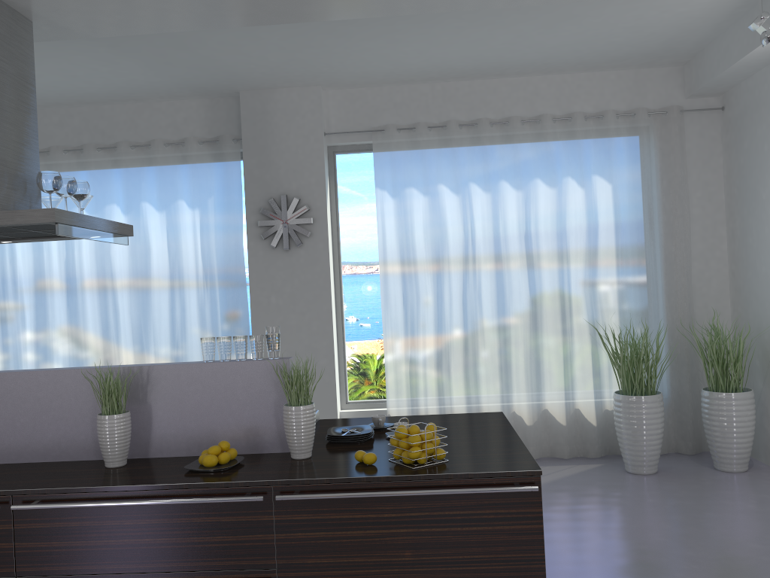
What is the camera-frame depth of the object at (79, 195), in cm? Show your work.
Edge pixels: (69, 181), (83, 213)
Physical size across the view ≈ 20.2 cm
Size in pixels = √((83 − 69)² + (213 − 181)²) = 35 px
Focal length ≈ 670 px
Depth = focal length × physical size ÷ size in pixels = 670 × 20.2 ÷ 35 = 386.7 cm
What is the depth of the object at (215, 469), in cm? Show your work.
Edge pixels: (184, 468), (241, 463)
Physical size across the view ≈ 25.6 cm
Size in pixels = √((241 − 184)² + (468 − 463)²) = 57 px
Depth = focal length × physical size ÷ size in pixels = 670 × 25.6 ÷ 57 = 300.9 cm
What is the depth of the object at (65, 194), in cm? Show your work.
Edge pixels: (73, 176), (64, 210)
Physical size across the view ≈ 19.2 cm
Size in pixels = √((73 − 64)² + (210 − 176)²) = 35 px
Depth = focal length × physical size ÷ size in pixels = 670 × 19.2 ÷ 35 = 367.5 cm
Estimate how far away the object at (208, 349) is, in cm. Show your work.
Edge pixels: (207, 337), (209, 362)
Physical size across the view ≈ 12.3 cm
Size in pixels = √((209 − 207)² + (362 − 337)²) = 25 px
Depth = focal length × physical size ÷ size in pixels = 670 × 12.3 ÷ 25 = 329.6 cm
